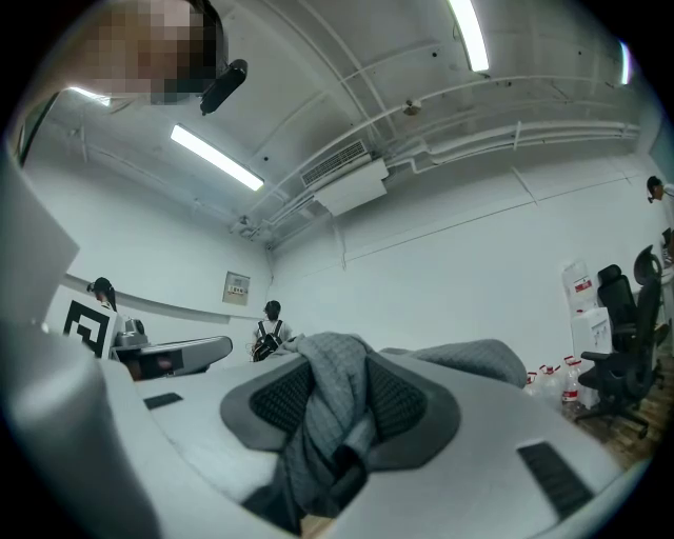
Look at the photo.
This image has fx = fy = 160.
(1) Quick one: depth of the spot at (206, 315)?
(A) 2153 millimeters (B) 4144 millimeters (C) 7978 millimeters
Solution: (A)
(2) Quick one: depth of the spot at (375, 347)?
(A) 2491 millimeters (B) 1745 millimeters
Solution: (B)
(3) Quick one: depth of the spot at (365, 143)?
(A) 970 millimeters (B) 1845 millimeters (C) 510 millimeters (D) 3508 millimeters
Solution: (B)
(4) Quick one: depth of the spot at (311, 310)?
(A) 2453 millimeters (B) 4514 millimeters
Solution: (A)
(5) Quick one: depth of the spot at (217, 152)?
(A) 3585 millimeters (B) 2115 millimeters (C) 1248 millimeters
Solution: (C)
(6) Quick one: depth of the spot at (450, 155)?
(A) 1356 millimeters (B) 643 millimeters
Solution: (A)
